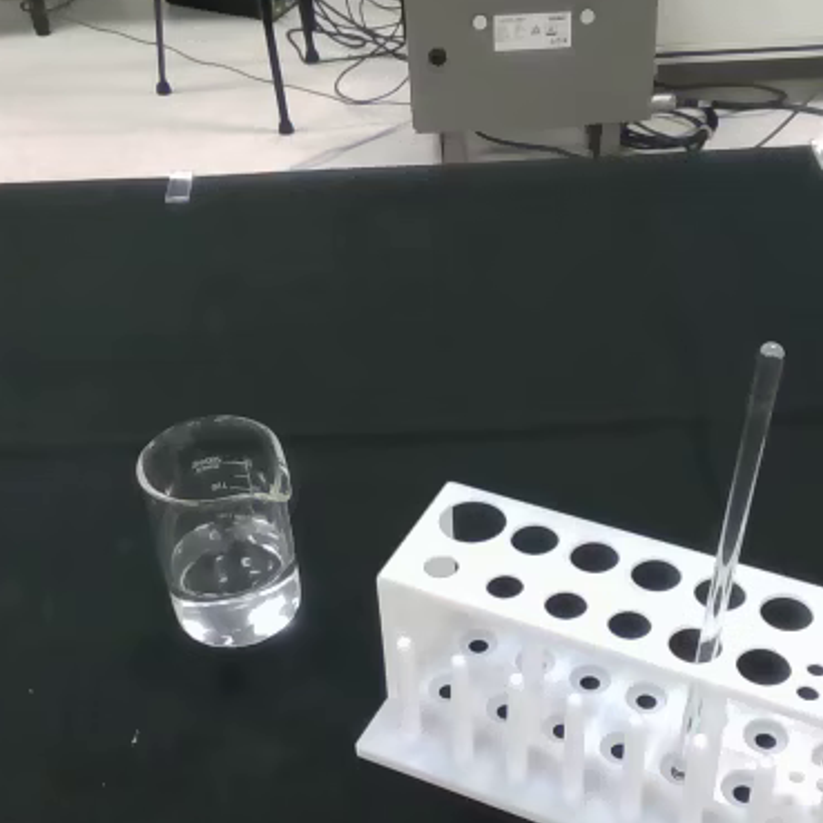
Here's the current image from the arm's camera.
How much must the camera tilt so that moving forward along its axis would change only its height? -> 53 deg.
